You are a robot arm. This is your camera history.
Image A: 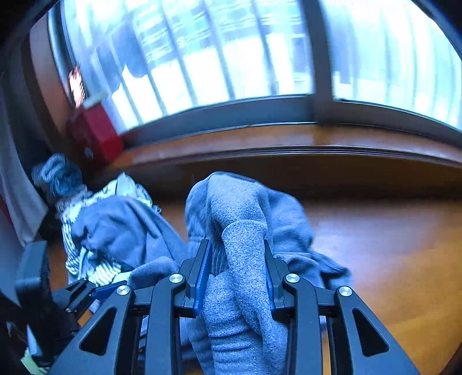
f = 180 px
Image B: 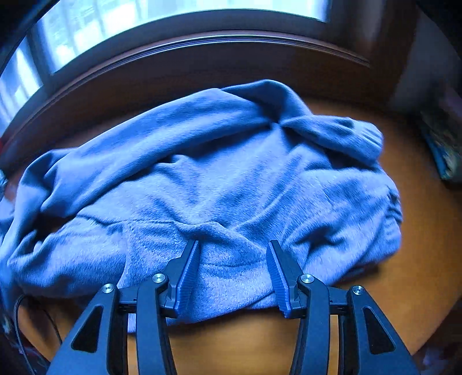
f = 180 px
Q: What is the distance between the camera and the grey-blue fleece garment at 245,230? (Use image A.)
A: approximately 9.6 centimeters
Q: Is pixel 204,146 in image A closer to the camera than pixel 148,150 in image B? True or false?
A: false
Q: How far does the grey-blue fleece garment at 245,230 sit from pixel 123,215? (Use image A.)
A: approximately 24.9 centimeters
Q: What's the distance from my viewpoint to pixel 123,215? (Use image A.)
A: approximately 25.7 centimeters
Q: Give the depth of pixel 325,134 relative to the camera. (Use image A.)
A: approximately 25.6 centimeters
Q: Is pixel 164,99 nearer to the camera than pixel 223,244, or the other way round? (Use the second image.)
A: pixel 223,244
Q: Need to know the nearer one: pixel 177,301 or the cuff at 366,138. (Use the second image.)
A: pixel 177,301
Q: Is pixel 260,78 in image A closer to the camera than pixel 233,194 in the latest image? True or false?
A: false
